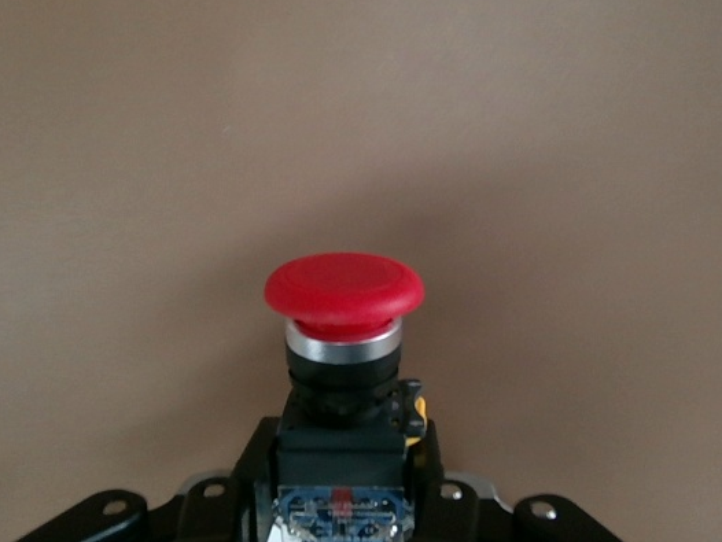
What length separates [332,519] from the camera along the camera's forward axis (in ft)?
0.45

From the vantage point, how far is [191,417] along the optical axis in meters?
0.45

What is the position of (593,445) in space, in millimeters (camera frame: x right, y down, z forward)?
(187, 140, 420)

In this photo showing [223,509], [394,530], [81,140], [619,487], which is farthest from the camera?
[619,487]

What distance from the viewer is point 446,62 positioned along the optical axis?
1.174 feet

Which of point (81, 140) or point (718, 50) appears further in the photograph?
point (81, 140)

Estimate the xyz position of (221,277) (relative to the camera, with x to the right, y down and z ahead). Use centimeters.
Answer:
(-10.7, 0.5, 41.3)

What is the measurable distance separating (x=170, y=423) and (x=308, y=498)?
1.152 ft

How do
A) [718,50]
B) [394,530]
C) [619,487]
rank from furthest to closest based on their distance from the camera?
[619,487] → [718,50] → [394,530]

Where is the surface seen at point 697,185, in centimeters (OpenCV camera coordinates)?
(23.9, -6.0, 36.2)

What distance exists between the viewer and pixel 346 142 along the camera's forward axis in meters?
0.38

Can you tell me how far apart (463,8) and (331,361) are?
12.10 inches

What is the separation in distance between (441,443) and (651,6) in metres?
0.35

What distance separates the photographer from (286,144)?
1.255 feet

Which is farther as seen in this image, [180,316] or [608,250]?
[180,316]

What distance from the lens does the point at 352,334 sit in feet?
0.41

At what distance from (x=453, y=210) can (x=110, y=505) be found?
0.31 metres

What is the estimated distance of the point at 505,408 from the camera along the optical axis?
419 millimetres

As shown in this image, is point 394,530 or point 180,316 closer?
point 394,530

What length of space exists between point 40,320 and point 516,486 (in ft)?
1.35

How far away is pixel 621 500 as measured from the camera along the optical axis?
1.412 feet

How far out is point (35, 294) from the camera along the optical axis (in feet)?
1.41

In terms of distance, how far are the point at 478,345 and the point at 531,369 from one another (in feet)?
0.15
